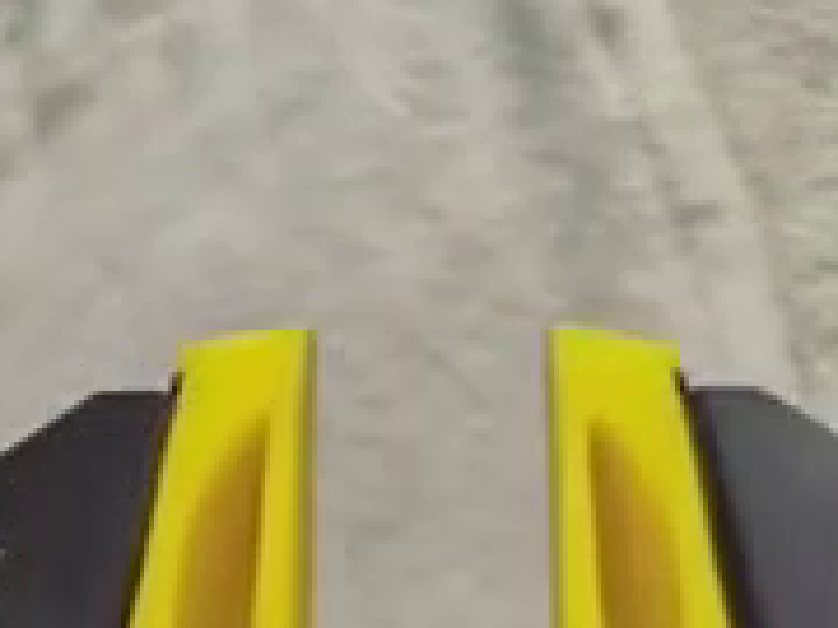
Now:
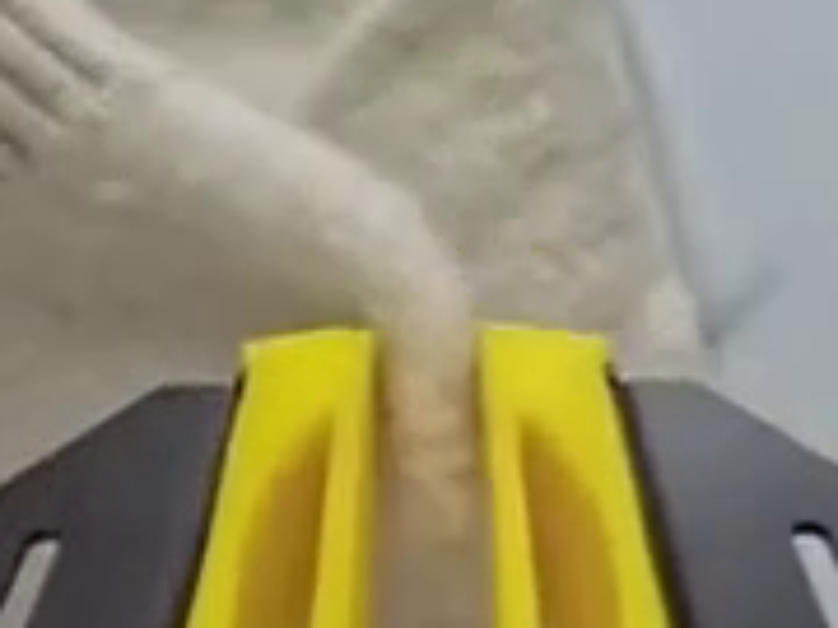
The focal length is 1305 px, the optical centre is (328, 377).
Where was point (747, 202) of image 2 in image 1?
out of view
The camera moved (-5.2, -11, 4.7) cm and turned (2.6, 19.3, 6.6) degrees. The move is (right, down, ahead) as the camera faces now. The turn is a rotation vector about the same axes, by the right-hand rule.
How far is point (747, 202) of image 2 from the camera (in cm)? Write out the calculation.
In image 1: out of view, so can't triangulate
Estimated depth ≈ 30.9 cm
